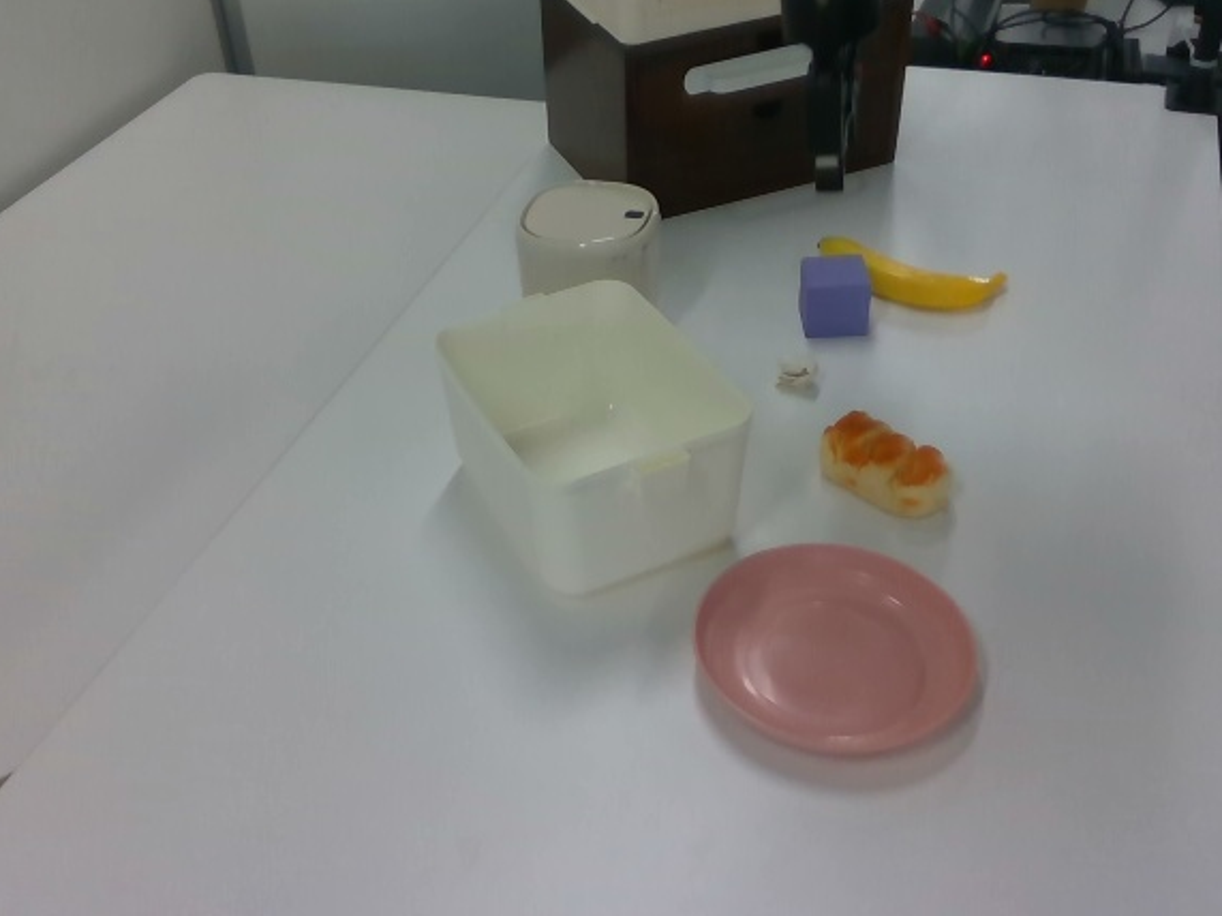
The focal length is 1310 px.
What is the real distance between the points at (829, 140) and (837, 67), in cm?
5.4
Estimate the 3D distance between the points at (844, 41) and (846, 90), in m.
0.042
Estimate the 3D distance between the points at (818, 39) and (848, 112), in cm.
6.2
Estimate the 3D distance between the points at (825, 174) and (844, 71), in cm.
7.9
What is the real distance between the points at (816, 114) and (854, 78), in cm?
5.3
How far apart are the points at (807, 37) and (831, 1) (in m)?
0.033
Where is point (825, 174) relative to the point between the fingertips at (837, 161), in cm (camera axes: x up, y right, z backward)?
-2.0, -2.2, 5.2
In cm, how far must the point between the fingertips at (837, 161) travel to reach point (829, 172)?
6.0
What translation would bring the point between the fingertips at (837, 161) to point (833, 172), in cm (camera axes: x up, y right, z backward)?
-1.8, -1.6, 5.5
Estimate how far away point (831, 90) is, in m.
0.963
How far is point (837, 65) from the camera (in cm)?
98.1
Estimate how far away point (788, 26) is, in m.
0.989
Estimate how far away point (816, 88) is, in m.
0.966
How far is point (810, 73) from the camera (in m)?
1.010
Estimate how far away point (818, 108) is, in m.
0.978
